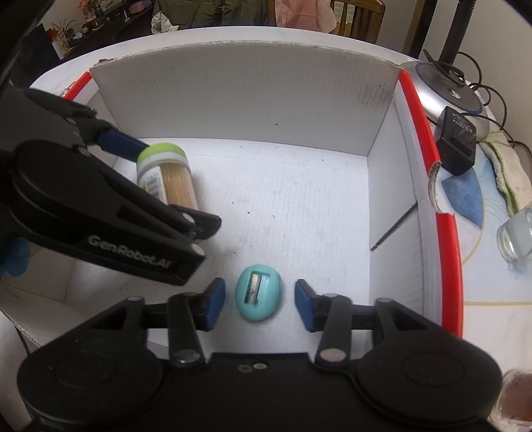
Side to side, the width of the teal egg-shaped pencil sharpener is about three centimetres.
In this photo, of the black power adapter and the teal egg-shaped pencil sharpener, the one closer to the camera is the teal egg-shaped pencil sharpener.
